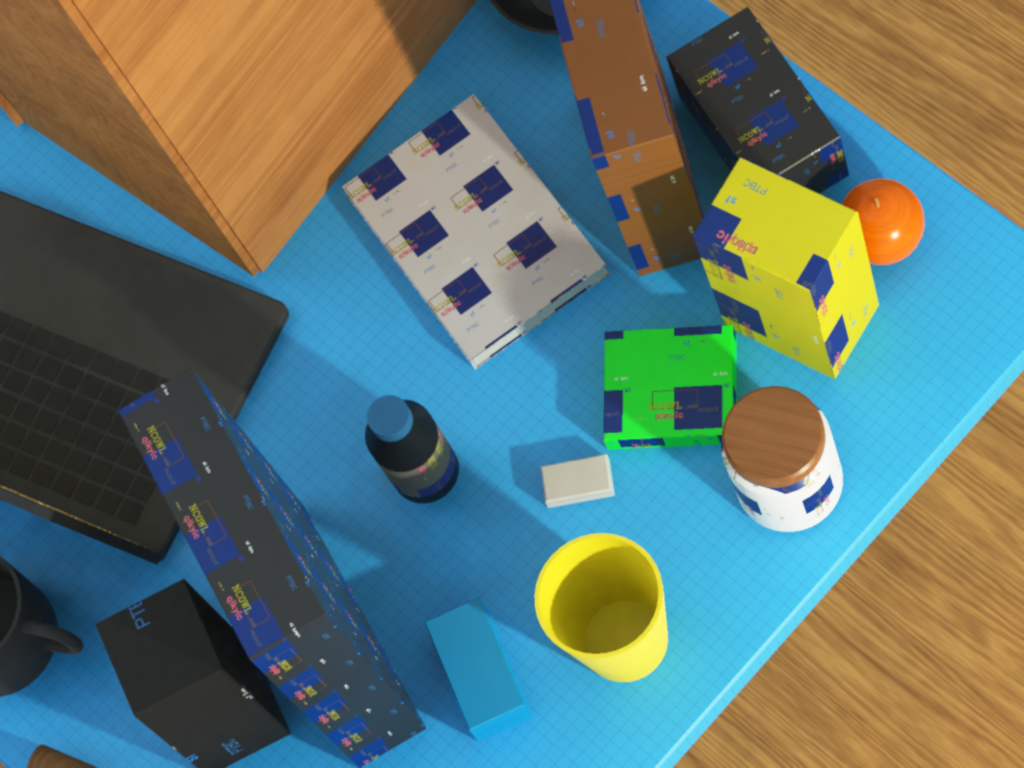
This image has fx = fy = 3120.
* **real distance the box at (x=668, y=386) to the mug at (x=27, y=631):** 0.5 metres
* **distance between the jar at (x=781, y=459) and pixel (x=207, y=331):** 0.5 metres
* **the box at (x=668, y=386) range from camera:** 2.2 metres
* **distance from pixel (x=751, y=200) to pixel (x=778, y=43):** 1.0 metres
* **camera-to-jar at (x=781, y=459) distance:** 2.1 metres
* **the mug at (x=27, y=631) camera distance:** 2.2 metres
